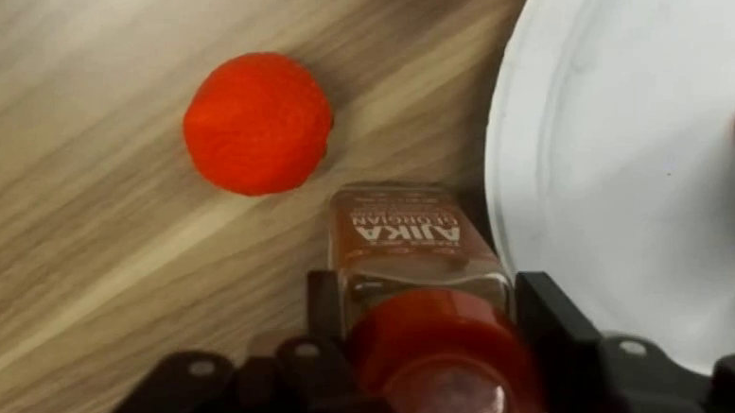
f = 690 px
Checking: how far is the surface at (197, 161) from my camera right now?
0.202 metres
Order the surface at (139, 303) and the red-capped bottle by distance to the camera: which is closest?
The red-capped bottle
